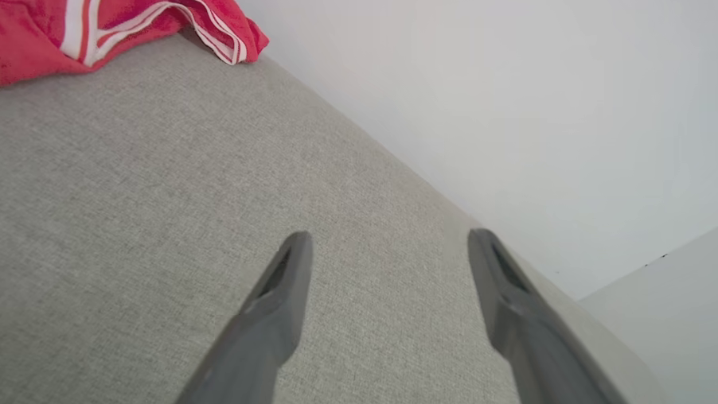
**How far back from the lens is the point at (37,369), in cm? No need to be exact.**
16 centimeters

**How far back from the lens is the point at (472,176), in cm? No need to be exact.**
67 centimeters

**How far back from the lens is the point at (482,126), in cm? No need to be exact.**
61 centimeters

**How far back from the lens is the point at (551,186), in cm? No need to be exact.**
67 centimeters

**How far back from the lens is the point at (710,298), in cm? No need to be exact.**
81 centimeters

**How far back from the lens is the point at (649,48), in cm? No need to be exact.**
51 centimeters

